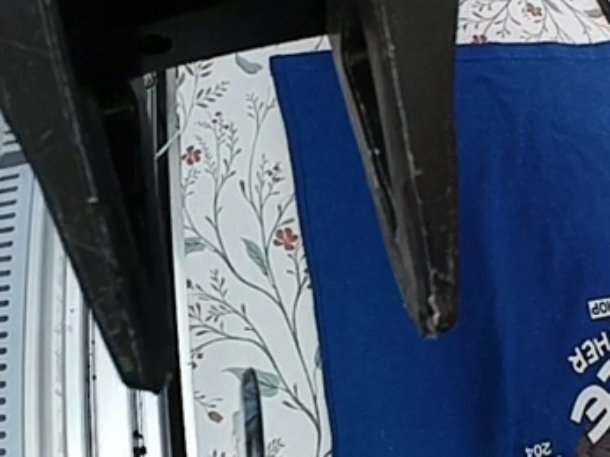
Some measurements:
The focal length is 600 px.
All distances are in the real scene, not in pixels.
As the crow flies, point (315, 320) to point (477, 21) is 29 centimetres.
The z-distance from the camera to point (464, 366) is 34 centimetres.
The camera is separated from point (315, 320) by 36 centimetres.
